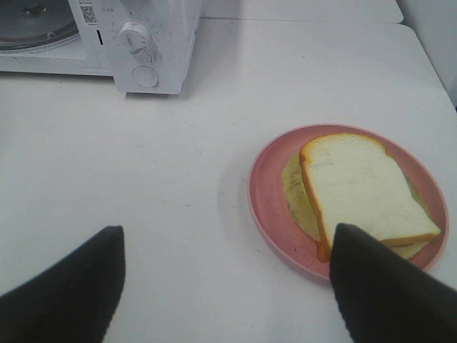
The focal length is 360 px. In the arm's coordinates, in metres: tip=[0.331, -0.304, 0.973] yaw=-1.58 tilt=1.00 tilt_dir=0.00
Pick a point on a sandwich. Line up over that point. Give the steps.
Sandwich: at (360, 190)
Going straight down, the gripper lands: below the picture
Offset right in the picture ≈ 0.140 m
Offset up in the picture ≈ 0.144 m
Picture right, in the arm's axes = (cos(yaw), sin(yaw)) = (cos(-1.58), sin(-1.58)) = (-0.009, -1.000)
Picture up, in the arm's axes = (-sin(yaw), cos(yaw)) = (1.000, -0.009)
Move = offset right × picture right + offset up × picture up = 0.140 × (-0.009, -1.000) + 0.144 × (1.000, -0.009) = (0.143, -0.141) m
New position = tip + move = (0.331, -0.304) + (0.143, -0.141) = (0.474, -0.445) m
Length of the move = √(0.143² + (-0.141)²) = 0.201 m
Already lined up (within 0.02 m)? 0.201 ≥ 0.02, so no
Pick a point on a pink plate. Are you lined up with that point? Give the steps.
Pink plate: at (268, 193)
Going straight down, the gripper lands: below the picture
Offset right in the picture ≈ 0.053 m
Offset up in the picture ≈ 0.168 m
Picture right, in the arm's axes = (cos(yaw), sin(yaw)) = (cos(-1.58), sin(-1.58)) = (-0.009, -1.000)
Picture up, in the arm's axes = (-sin(yaw), cos(yaw)) = (1.000, -0.009)
Move = offset right × picture right + offset up × picture up = 0.053 × (-0.009, -1.000) + 0.168 × (1.000, -0.009) = (0.168, -0.055) m
New position = tip + move = (0.331, -0.304) + (0.168, -0.055) = (0.499, -0.359) m
Length of the move = √(0.168² + (-0.055)²) = 0.177 m
Lined up (within 0.02 m)? 0.177 ≥ 0.02, so no
